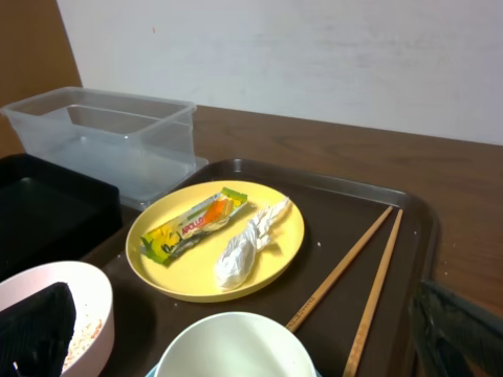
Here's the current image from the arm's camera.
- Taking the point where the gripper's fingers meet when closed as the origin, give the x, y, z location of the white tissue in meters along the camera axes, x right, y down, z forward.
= (0.000, 0.032, 0.203)
